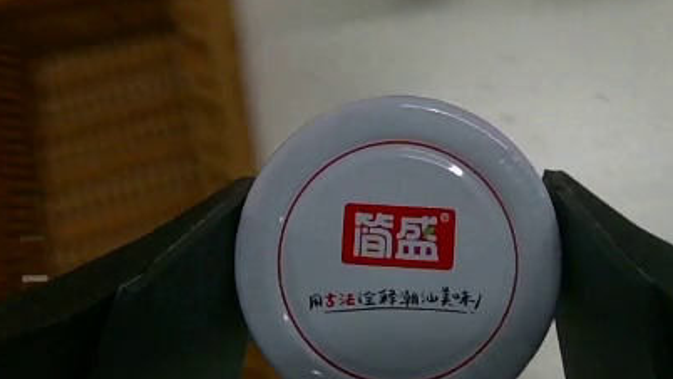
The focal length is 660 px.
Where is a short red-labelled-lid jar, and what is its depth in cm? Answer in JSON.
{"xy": [397, 242], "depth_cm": 11.6}
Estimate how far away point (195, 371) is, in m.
0.102
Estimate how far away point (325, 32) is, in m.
0.311
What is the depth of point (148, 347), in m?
0.085
